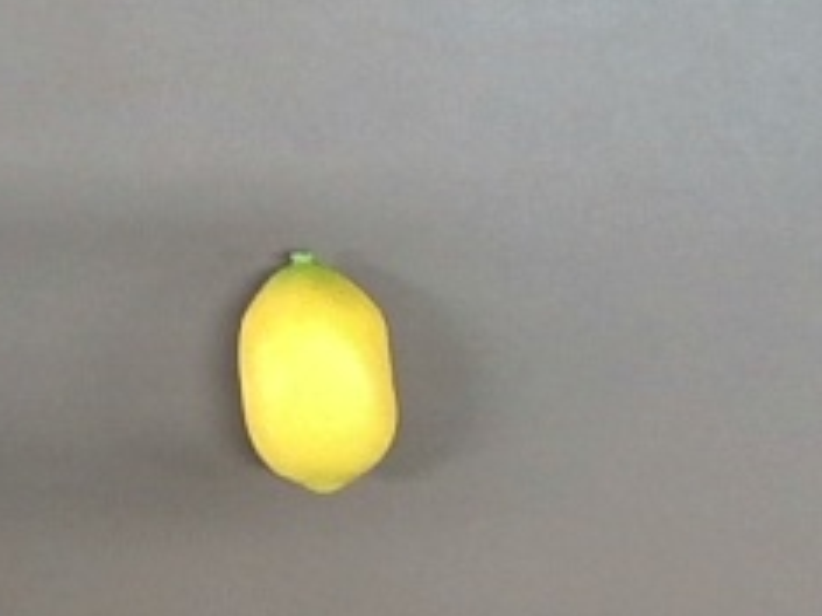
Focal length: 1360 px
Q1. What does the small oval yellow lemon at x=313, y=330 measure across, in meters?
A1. 0.055m

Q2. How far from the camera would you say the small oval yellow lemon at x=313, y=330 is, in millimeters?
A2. 499mm

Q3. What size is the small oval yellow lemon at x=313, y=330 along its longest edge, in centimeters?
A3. 9.3cm

